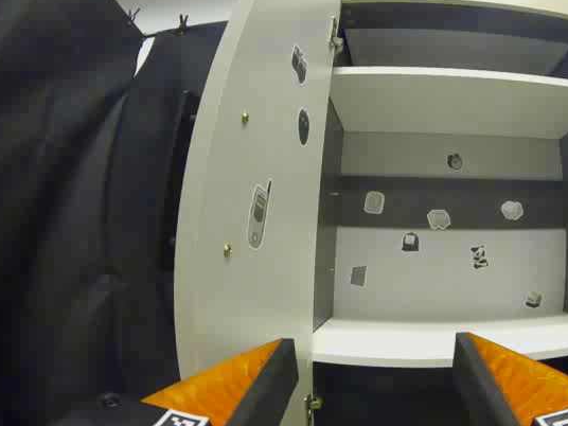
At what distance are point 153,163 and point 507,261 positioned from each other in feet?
3.65

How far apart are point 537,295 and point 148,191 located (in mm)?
1189

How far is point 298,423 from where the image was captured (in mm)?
405

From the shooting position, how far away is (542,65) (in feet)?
1.84

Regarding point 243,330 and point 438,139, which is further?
point 438,139

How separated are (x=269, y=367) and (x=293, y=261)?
260 mm

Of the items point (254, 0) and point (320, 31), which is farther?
point (320, 31)

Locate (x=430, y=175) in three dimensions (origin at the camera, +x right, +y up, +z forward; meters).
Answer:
(0.337, 0.097, 0.725)

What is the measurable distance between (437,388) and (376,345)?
0.35 meters

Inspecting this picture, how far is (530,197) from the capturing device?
2.100 ft

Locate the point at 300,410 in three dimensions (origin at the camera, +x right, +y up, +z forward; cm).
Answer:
(0.1, -32.8, 42.2)

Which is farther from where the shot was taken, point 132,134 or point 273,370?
point 132,134

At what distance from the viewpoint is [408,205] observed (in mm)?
734

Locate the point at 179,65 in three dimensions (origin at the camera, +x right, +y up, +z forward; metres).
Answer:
(-0.448, 0.630, 1.183)

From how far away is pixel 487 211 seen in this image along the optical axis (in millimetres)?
674

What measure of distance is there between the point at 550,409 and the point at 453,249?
2.308 feet

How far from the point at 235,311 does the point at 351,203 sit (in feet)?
1.85

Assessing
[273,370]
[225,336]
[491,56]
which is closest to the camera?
[273,370]

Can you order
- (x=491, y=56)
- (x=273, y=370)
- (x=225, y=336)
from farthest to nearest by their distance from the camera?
(x=491, y=56) > (x=225, y=336) > (x=273, y=370)

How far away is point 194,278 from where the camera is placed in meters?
0.21

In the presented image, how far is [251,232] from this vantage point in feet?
0.94

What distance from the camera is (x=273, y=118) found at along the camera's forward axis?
31.9 cm

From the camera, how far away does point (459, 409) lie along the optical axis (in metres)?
0.54
